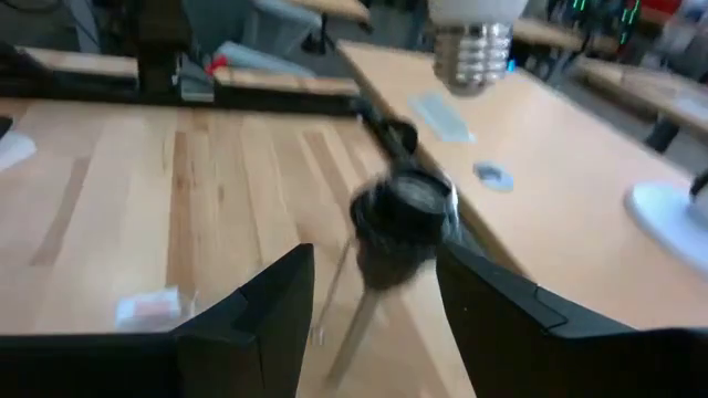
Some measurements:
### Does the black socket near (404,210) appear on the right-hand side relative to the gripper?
yes

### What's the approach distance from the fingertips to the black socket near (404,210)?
3.7cm

